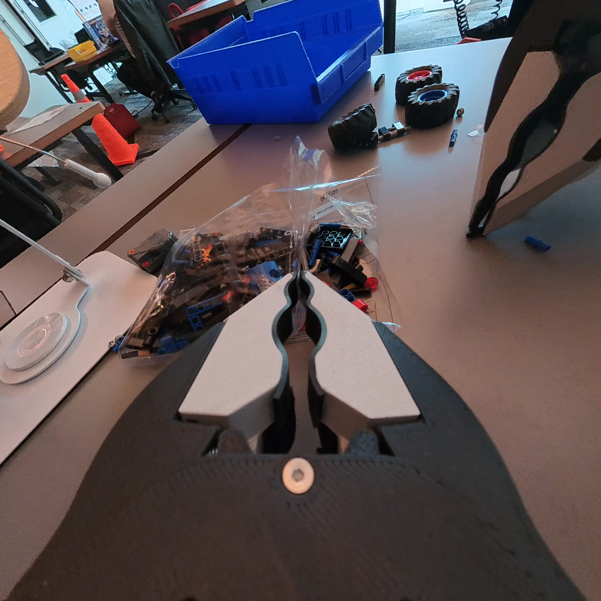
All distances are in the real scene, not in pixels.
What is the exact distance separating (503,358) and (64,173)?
4410mm

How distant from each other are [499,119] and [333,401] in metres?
0.21

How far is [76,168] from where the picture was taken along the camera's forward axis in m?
0.17

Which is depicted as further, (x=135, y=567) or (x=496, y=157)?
(x=496, y=157)

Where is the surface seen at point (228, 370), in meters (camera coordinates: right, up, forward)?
(-0.022, -0.021, 0.076)

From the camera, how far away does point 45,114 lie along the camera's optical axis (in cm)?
138.7

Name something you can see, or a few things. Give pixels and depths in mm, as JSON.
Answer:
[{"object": "blue bin", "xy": [276, 64], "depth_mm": 337}]

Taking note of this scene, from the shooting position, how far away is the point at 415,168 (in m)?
0.27

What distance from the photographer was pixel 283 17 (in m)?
0.46

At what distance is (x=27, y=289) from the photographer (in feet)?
1.10

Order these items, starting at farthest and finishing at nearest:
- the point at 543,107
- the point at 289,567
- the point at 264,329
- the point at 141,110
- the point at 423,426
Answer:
the point at 141,110 > the point at 543,107 > the point at 264,329 > the point at 423,426 > the point at 289,567

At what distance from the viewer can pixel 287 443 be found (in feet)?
0.50

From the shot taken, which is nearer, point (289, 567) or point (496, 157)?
point (289, 567)

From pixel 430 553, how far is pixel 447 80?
1.647ft

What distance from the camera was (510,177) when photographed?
0.22m

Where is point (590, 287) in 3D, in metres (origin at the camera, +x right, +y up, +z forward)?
(0.181, 0.008, 0.158)

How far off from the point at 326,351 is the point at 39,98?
24.125 ft

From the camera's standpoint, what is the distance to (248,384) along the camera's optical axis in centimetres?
7.2
